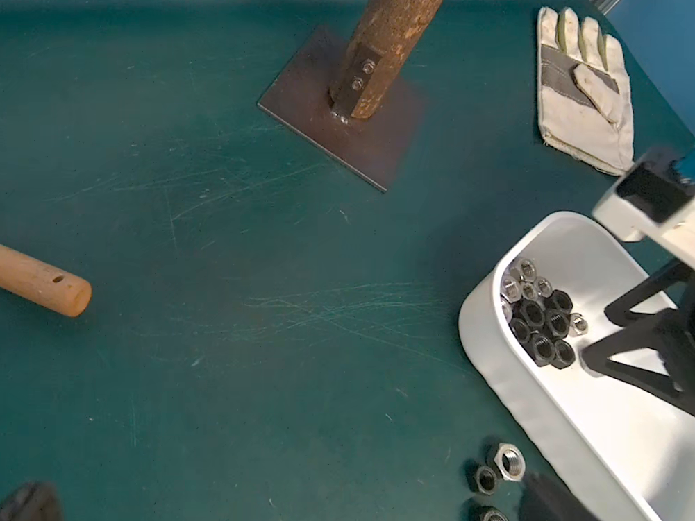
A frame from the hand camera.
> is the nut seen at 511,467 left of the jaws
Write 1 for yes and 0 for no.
0
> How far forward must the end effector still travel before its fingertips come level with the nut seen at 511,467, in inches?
6.6
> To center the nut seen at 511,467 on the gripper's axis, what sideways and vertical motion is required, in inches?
right 6.5, then down 8.7
